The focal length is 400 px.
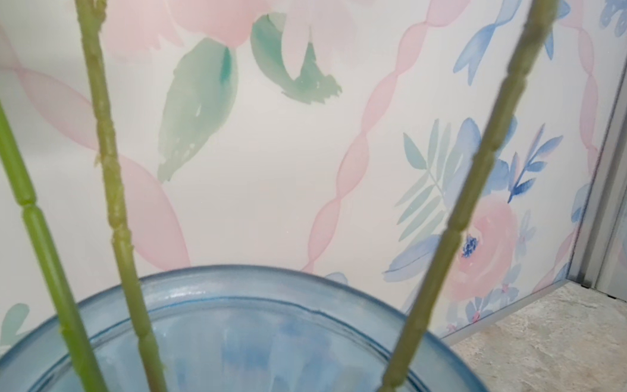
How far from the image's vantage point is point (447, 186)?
0.439 meters

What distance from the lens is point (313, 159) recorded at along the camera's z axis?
0.323 m

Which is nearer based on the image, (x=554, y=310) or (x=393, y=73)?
(x=393, y=73)

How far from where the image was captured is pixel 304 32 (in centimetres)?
29.3

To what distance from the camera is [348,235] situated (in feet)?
1.209

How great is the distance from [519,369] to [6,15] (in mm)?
498

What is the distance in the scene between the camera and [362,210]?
0.372 m

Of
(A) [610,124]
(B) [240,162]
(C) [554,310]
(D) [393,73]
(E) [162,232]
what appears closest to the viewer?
(E) [162,232]

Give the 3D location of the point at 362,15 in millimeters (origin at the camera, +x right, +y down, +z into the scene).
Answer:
(32, -125, 322)

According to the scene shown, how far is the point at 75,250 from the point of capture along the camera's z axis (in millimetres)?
219

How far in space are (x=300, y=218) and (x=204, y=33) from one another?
150 millimetres

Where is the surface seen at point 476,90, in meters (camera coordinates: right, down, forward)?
(0.148, -0.092, 0.431)

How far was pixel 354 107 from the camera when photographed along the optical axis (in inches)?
13.33

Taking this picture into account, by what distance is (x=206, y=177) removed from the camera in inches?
10.52

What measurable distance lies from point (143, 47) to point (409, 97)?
0.767 ft

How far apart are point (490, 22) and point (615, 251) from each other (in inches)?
15.85

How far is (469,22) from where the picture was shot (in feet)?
1.311

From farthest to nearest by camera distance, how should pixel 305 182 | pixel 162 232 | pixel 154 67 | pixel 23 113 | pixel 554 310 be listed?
1. pixel 554 310
2. pixel 305 182
3. pixel 162 232
4. pixel 154 67
5. pixel 23 113

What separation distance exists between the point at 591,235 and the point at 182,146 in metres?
0.609

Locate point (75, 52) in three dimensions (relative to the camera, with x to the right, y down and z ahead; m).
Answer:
(-0.129, -0.073, 0.200)

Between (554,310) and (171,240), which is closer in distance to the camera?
(171,240)

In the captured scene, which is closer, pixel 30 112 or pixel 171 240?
pixel 30 112

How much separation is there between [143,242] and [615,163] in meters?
0.615
